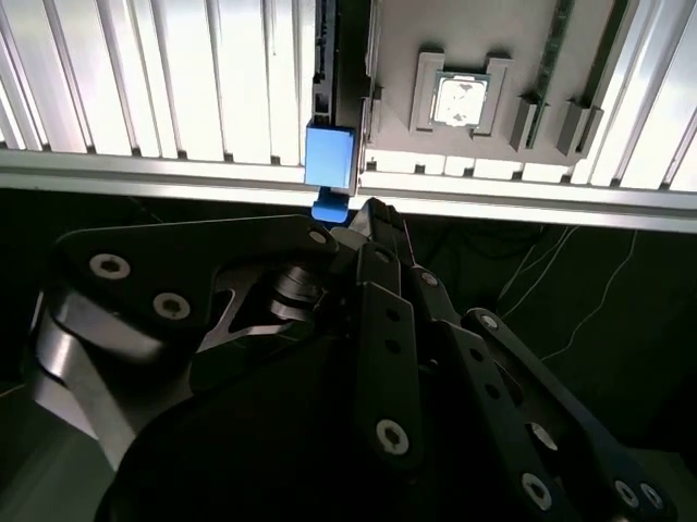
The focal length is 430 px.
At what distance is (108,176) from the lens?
37.6 cm

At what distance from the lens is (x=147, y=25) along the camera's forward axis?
0.309 meters

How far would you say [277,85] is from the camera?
0.327m

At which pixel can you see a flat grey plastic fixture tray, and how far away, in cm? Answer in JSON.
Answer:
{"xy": [391, 33], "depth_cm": 29.6}

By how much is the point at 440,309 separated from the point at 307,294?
36 millimetres

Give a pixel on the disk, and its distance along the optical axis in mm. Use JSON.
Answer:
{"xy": [330, 158], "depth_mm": 189}

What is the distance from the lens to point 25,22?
313mm

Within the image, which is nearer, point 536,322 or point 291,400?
point 291,400

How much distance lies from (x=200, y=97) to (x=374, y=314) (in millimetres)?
304

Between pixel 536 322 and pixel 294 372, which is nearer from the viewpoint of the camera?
pixel 294 372

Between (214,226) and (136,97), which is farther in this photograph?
(136,97)

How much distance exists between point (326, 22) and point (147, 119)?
23.9 centimetres

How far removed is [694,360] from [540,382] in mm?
1947

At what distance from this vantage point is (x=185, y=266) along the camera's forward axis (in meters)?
0.082

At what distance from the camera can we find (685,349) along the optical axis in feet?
5.046

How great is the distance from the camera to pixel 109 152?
365 mm

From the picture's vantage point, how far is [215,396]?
67 mm

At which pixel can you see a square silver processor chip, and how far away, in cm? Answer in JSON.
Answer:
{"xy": [462, 101], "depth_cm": 30.5}

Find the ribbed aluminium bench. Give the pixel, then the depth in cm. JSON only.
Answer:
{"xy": [163, 76], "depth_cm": 32.8}

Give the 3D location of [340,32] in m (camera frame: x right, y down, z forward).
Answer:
(-0.003, -0.088, 0.166)

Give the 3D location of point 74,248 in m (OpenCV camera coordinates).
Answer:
(-0.046, -0.002, 0.073)
